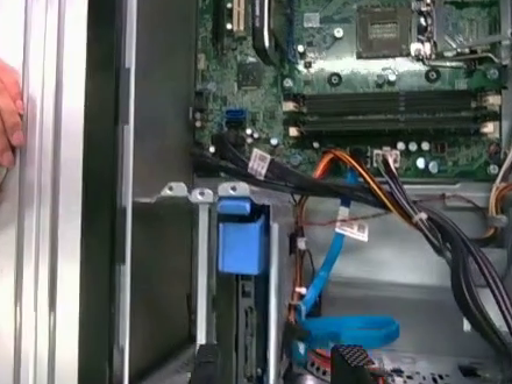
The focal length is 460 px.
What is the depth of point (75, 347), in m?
0.447
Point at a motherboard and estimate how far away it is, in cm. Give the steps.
Pixel: (353, 18)
Edge pixels: (198, 33), (502, 44)
Span in the image = √((502 − 198)² + (44 − 33)²) = 304 px
Physical span ≈ 24.1 cm
Distance = focal length × physical span / span in the image = 460 × 24.1 / 304 = 36.5 cm
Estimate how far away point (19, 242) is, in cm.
47.1
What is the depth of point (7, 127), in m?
0.456
